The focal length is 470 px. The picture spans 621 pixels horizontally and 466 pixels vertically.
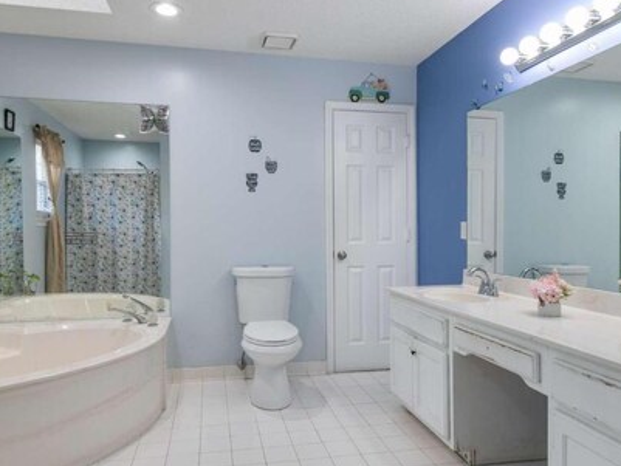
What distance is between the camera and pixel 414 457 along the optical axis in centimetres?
239

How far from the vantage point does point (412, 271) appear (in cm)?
374

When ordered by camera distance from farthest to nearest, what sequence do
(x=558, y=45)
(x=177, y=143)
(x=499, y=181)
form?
(x=177, y=143) > (x=499, y=181) > (x=558, y=45)

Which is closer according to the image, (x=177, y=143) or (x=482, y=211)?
(x=482, y=211)

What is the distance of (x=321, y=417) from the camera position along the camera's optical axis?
2.89 metres

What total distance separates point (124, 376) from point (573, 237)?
234cm

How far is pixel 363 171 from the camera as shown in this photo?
144 inches

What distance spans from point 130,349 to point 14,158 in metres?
1.60

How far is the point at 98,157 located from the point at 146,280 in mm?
923

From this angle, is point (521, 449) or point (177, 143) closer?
point (521, 449)

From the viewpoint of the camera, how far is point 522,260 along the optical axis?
2.55m

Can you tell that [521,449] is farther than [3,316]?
No

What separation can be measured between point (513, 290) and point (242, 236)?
1.86 m

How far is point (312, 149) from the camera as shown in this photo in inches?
140

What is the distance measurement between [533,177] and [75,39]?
3.04 metres

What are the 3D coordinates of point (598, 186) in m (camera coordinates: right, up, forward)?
(1.29, 0.21, 2.07)

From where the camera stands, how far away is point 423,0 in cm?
257

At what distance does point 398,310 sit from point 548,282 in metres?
0.95

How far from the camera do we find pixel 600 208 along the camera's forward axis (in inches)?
81.4

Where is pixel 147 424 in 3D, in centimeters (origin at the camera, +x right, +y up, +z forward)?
(-90, -106, 272)

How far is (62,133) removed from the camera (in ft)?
10.6

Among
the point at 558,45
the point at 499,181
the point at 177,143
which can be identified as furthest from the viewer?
the point at 177,143

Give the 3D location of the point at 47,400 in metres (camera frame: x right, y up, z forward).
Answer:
(-1.17, -0.74, 2.17)
